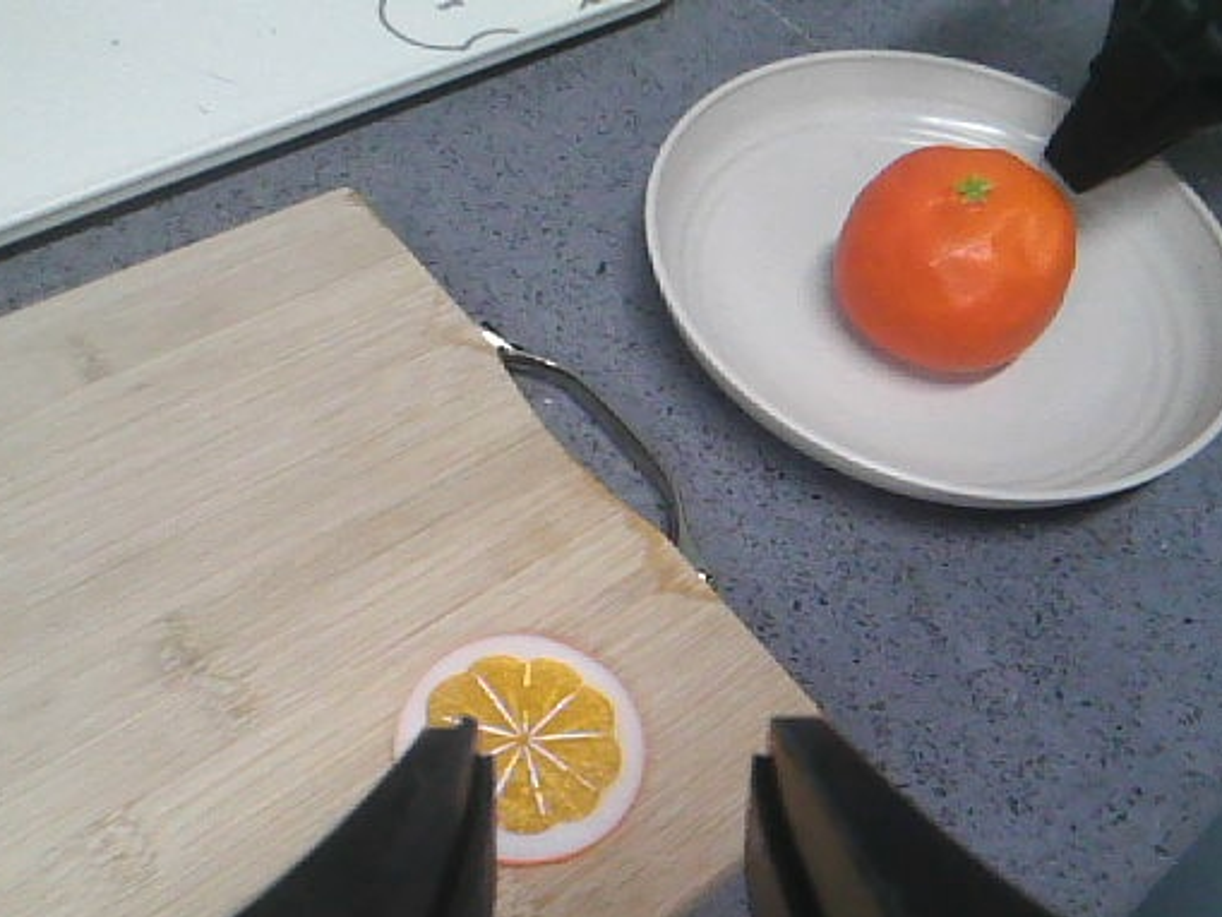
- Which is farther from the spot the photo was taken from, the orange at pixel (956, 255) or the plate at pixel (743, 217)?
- the plate
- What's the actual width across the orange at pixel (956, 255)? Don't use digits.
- seven centimetres
